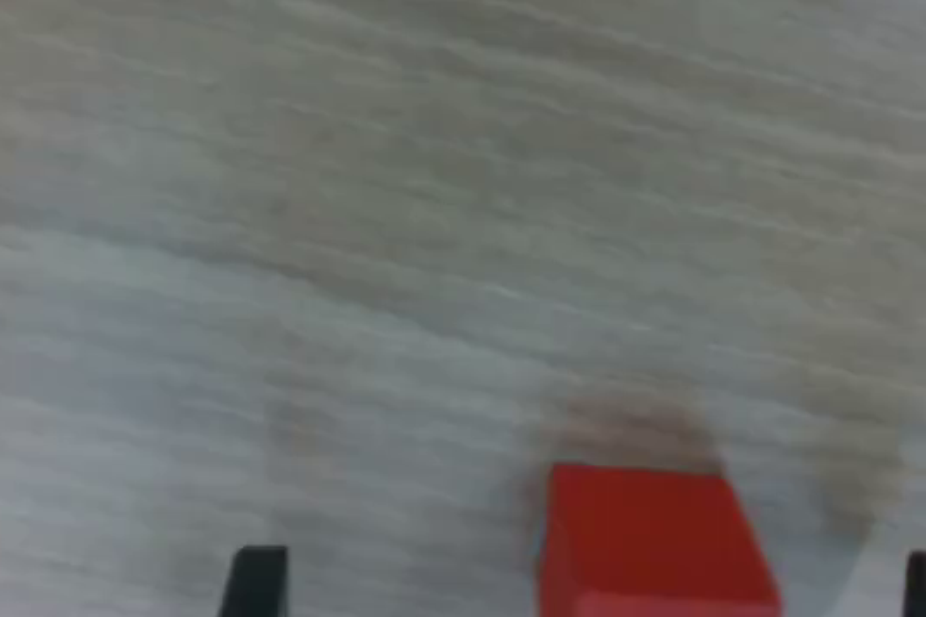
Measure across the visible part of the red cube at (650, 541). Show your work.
Actual span ≈ 2.8 cm
Edges: (545, 541), (756, 541)
Apparent span = 756 − 545 = 211 px
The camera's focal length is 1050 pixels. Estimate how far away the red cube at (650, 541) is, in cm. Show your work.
Distance from the camera = focal length × actual span / apparent span = 1050 × 2.8 / 211 = 13.9 cm
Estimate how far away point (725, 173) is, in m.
0.134
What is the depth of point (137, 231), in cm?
14.2
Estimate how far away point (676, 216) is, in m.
0.137
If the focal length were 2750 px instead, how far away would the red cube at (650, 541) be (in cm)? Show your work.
Distance from the camera = focal length × actual span / apparent span = 2750 × 2.8 / 211 = 36.5 cm
